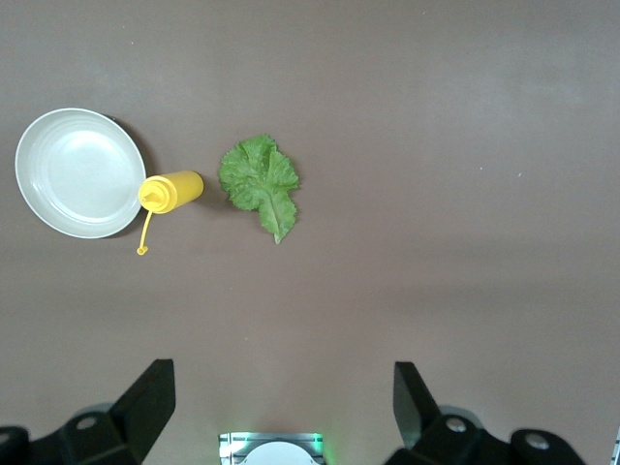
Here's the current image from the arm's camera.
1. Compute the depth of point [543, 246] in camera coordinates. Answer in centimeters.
62.9 centimeters
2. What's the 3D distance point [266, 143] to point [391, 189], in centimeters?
21.1 centimeters
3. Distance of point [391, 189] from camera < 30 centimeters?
no
